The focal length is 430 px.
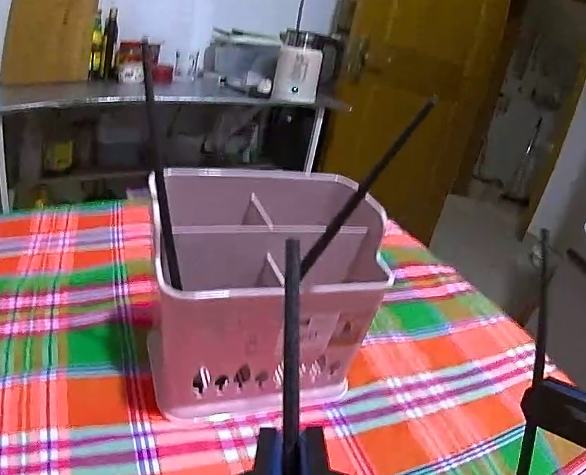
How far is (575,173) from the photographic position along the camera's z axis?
246.9cm

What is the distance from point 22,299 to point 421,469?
0.362 metres

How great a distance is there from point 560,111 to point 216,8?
3272 millimetres

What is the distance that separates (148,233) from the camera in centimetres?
48.8

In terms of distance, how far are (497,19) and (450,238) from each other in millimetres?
1348

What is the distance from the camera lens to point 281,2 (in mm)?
1594

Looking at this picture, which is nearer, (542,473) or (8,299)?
(542,473)

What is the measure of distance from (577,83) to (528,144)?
1.382 m

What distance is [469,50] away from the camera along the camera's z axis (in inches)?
67.63

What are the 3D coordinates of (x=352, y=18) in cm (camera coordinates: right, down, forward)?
(22.5, -86.4, 151.7)

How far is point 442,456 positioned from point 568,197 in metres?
2.924

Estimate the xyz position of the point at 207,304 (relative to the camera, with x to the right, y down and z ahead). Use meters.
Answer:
(-0.045, 0.035, 0.225)

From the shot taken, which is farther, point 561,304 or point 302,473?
point 561,304

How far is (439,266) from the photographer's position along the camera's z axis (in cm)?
52.4

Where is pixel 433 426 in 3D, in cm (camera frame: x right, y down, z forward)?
(11.2, 14.3, 30.0)

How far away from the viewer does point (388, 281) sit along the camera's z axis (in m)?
0.272

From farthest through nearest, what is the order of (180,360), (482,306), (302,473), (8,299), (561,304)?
(561,304) → (482,306) → (8,299) → (180,360) → (302,473)

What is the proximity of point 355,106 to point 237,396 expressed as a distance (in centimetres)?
146.7

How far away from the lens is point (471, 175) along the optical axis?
3386mm

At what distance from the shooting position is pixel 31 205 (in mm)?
1379

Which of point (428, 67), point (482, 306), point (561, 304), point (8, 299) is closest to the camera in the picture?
point (8, 299)

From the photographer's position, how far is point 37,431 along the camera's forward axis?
224mm
